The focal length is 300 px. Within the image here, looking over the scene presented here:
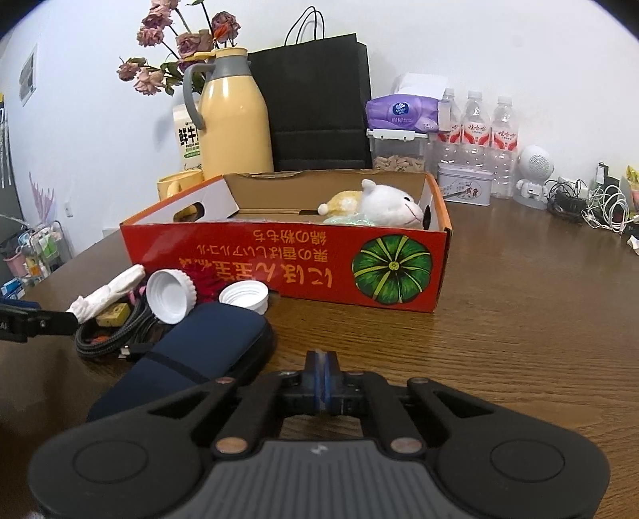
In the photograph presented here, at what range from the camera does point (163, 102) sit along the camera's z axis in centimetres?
70.5

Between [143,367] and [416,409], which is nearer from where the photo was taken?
[416,409]

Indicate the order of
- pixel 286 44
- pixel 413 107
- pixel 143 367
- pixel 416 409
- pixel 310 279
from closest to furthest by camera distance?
pixel 416 409 < pixel 143 367 < pixel 310 279 < pixel 413 107 < pixel 286 44

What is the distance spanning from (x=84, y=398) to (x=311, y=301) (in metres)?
0.206

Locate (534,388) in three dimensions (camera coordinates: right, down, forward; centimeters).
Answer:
(14.1, 6.6, 14.9)

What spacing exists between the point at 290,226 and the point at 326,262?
0.038m

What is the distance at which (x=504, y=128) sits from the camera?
1.472ft

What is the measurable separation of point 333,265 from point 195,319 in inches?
4.27

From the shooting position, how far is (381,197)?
25.6cm

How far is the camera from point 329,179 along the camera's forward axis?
0.410 m

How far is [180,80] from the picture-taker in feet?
1.661

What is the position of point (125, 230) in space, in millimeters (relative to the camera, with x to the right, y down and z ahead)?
(-213, -64, 269)

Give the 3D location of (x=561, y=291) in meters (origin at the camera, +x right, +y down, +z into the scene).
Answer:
(0.254, 0.003, 0.237)

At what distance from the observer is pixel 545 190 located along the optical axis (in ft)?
1.564

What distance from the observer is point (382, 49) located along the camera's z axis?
0.477 m

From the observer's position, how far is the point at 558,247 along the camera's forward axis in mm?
327

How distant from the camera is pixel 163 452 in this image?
0.158ft

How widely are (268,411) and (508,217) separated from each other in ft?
1.694

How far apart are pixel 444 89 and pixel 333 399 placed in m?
0.578

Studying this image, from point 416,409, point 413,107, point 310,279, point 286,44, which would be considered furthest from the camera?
point 286,44

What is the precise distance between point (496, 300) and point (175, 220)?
0.384m

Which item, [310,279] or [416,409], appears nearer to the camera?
[416,409]

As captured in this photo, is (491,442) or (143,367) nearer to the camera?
(491,442)
